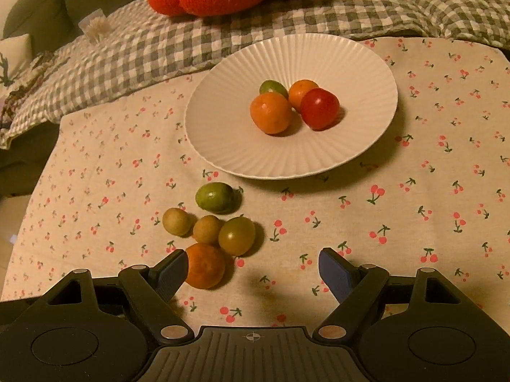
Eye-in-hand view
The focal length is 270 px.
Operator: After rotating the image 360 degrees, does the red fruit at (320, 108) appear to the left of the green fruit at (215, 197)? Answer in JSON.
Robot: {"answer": "no"}
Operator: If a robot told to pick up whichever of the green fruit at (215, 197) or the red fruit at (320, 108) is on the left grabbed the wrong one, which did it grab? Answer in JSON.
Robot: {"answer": "the red fruit"}
